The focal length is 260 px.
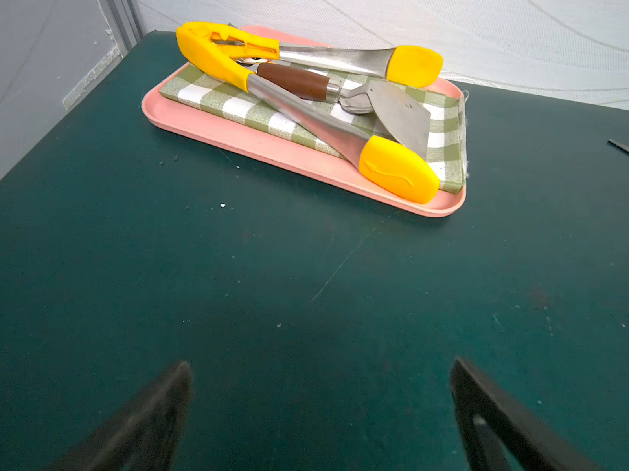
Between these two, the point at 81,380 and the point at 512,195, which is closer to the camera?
the point at 81,380

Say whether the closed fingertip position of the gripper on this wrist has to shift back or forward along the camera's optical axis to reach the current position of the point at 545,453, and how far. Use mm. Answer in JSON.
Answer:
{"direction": "back", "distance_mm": 36}

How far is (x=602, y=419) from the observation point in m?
0.147

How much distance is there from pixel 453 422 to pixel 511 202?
190mm

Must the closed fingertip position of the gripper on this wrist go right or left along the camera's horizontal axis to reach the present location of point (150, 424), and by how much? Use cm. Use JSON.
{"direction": "left", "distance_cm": 4.8}

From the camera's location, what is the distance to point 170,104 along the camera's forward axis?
0.825ft

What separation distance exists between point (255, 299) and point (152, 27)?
388mm

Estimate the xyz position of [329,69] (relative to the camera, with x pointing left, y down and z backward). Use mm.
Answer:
(-18, -181, -303)

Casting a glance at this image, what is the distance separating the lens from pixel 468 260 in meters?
0.197

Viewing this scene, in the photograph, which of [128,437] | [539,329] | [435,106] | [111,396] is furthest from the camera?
[435,106]

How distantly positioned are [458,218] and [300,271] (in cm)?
14.1

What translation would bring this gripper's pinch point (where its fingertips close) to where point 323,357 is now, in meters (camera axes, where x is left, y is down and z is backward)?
(-0.003, 0.017, -0.057)

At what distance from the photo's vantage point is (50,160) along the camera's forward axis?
0.219 meters

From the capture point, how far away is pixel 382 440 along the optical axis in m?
0.134

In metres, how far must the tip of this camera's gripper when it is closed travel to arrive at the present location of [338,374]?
0.059

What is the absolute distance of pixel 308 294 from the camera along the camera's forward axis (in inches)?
6.81

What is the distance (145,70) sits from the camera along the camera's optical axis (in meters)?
0.311

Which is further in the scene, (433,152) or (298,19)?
(298,19)

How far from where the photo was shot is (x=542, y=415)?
0.145 meters

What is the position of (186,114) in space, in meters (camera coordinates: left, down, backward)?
(0.119, -0.106, -0.247)

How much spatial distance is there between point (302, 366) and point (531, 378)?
13.7cm

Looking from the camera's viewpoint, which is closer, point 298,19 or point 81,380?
point 81,380

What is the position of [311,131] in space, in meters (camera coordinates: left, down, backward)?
(0.002, -0.084, -0.226)

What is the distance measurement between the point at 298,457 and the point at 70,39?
462 millimetres

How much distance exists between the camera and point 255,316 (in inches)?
6.43

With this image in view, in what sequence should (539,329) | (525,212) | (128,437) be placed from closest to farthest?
(128,437)
(539,329)
(525,212)

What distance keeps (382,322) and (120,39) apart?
1.525 feet
